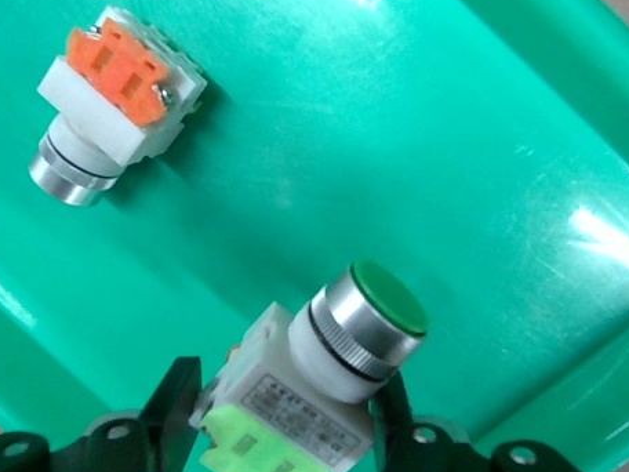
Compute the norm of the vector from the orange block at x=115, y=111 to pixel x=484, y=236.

12.4 centimetres.

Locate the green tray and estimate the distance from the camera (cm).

x=453, y=104, 16.8 centimetres

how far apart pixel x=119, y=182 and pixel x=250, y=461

11.4 centimetres.

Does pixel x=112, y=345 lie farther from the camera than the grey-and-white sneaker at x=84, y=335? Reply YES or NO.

Not in frame.

